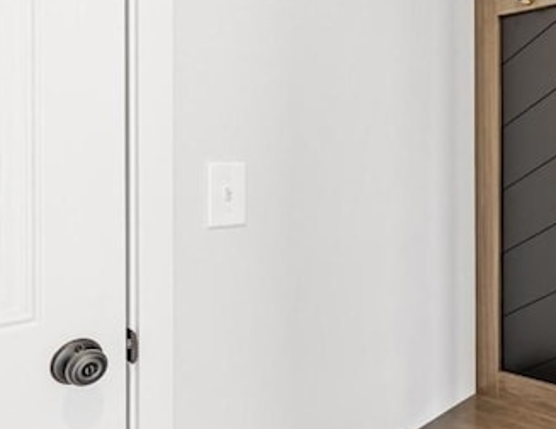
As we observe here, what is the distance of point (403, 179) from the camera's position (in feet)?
4.80

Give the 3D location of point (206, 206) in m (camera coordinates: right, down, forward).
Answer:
(-0.12, -0.02, 1.06)

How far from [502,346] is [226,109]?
45.9 inches

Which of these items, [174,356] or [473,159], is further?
[473,159]

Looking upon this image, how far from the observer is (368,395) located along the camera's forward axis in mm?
1410

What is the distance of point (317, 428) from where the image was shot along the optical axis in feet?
4.24

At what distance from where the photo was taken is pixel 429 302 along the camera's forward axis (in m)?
1.58

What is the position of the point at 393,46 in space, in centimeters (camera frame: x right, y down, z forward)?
(29, -42, 140)

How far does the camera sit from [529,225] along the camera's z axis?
5.30 ft

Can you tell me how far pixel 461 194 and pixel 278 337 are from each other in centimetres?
78

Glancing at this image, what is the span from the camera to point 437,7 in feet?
5.05

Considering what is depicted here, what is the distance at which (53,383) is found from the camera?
929 mm

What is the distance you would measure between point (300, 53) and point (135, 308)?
1.92 ft

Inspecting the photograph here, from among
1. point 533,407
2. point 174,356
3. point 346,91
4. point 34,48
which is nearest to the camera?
point 34,48

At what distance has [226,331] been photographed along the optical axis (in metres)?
1.11

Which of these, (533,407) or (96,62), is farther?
(533,407)

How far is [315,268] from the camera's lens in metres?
1.26

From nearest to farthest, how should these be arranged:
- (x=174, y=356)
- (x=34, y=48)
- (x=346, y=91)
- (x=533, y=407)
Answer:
1. (x=34, y=48)
2. (x=174, y=356)
3. (x=346, y=91)
4. (x=533, y=407)

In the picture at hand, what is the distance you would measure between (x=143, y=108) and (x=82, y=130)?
10cm

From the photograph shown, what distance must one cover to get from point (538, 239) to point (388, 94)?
638 millimetres

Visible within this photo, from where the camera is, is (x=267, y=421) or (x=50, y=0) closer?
(x=50, y=0)

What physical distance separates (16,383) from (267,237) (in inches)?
18.6

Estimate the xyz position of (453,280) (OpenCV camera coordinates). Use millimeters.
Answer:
(518, 193, 1665)
